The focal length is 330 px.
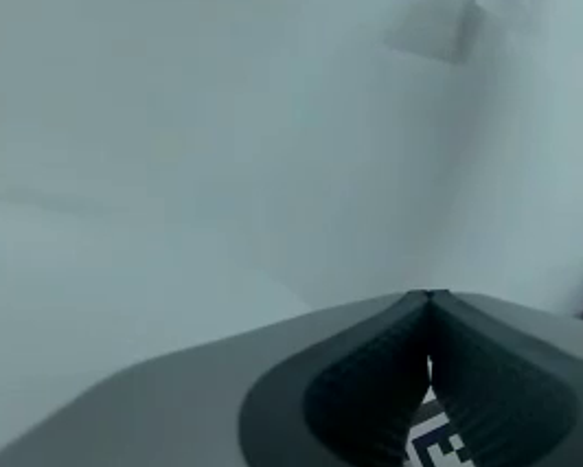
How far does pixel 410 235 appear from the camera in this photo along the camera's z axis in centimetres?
44.0

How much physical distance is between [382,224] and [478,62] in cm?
24.5

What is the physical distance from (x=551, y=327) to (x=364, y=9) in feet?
1.05

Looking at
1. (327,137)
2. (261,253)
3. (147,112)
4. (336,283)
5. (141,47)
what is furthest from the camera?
(336,283)

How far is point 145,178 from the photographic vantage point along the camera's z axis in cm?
33.3

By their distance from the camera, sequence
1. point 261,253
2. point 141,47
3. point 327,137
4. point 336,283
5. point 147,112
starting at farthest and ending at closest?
point 336,283 → point 261,253 → point 327,137 → point 147,112 → point 141,47

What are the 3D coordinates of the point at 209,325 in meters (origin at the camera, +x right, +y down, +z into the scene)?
(-0.101, 0.112, 0.437)

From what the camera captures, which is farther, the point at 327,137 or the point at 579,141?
the point at 579,141

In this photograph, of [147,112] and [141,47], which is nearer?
[141,47]

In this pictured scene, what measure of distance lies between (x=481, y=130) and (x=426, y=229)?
159 mm

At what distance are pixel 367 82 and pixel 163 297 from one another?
32.8 cm

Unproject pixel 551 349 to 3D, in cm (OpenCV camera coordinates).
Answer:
(5.2, 3.0, 5.9)

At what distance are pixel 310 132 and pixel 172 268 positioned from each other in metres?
0.21

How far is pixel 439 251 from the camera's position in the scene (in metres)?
0.47

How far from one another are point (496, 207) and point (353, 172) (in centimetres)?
26.5

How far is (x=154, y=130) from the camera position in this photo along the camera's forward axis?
0.31 m

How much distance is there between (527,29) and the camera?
30.6 centimetres

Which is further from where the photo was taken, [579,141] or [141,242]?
[579,141]

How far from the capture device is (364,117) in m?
0.34

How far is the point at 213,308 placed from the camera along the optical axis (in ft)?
1.40

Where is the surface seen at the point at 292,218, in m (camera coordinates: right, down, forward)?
(0.001, -0.017, 0.386)

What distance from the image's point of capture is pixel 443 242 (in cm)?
46.3

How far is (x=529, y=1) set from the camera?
280mm
